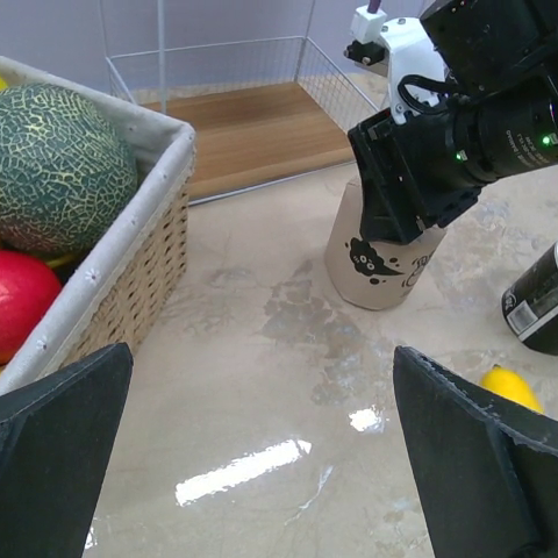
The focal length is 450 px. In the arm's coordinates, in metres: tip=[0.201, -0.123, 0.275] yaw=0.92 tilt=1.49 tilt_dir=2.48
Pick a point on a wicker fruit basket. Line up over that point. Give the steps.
Wicker fruit basket: pixel (106, 285)
Where the gripper would land: (215, 514)
Gap right in the image ~ -0.083 m
Gap up in the image ~ 0.094 m
Image right, in the arm's axes = (cos(yaw), sin(yaw)) = (cos(0.92), sin(0.92)) = (0.606, 0.796)
Image up, in the arm's axes = (-sin(yaw), cos(yaw)) = (-0.796, 0.606)
Move = gap right * image right + gap up * image up = -0.083 * (0.606, 0.796) + 0.094 * (-0.796, 0.606) = (-0.125, -0.009) m
Target = tip + move = (0.201, -0.123) + (-0.125, -0.009) = (0.076, -0.132) m
Distance to move = sqrt((-0.125)**2 + (-0.009)**2) = 0.125 m
Already lined up (within 0.02 m)? 0.125 >= 0.02, so no
